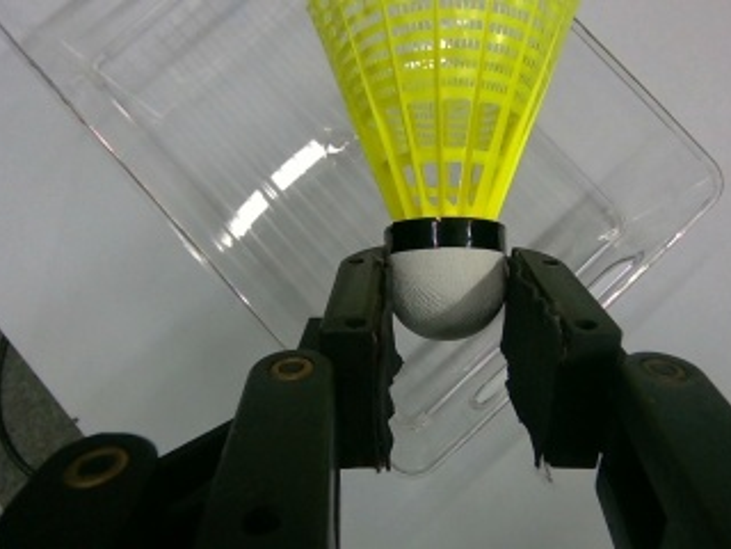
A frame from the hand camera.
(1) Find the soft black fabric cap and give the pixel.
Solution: This image doesn't seem to have a soft black fabric cap in it.
(2) Is the camera more than 500 millimetres away from the spot at pixel (295, 236)? Reply YES or NO.
Solution: NO
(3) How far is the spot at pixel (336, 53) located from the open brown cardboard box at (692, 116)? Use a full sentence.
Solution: I can't tell, because I don't see any open brown cardboard box.
